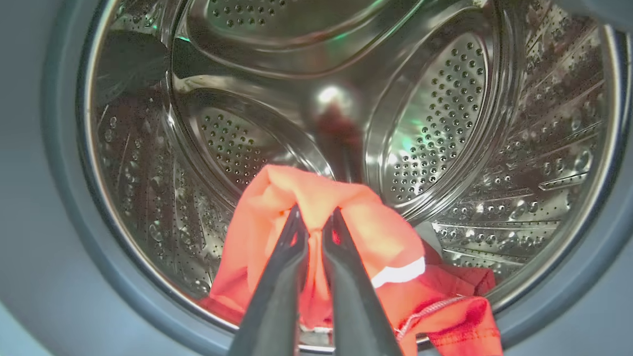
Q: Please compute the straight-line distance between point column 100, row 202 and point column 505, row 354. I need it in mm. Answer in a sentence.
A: The vector from point column 100, row 202 to point column 505, row 354 has a length of 274 mm.
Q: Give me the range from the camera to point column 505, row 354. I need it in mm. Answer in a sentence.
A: In this image, the depth of point column 505, row 354 is roughly 175 mm.
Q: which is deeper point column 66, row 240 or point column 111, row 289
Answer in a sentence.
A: Measured from the camera, the farther of point column 66, row 240 and point column 111, row 289 is point column 111, row 289.
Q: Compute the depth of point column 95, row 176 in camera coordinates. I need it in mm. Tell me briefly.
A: Point column 95, row 176 sits 154 mm from the camera.
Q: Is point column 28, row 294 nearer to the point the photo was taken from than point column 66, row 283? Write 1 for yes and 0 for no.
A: 1
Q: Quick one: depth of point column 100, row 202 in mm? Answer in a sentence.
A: From the lens, point column 100, row 202 is about 162 mm away.
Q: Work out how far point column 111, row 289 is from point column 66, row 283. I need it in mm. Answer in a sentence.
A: Point column 66, row 283 lies at a distance from point column 111, row 289 of about 34 mm.
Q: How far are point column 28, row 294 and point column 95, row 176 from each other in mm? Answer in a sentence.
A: In the real scene, point column 28, row 294 and point column 95, row 176 are separated by 66 mm, point to point.
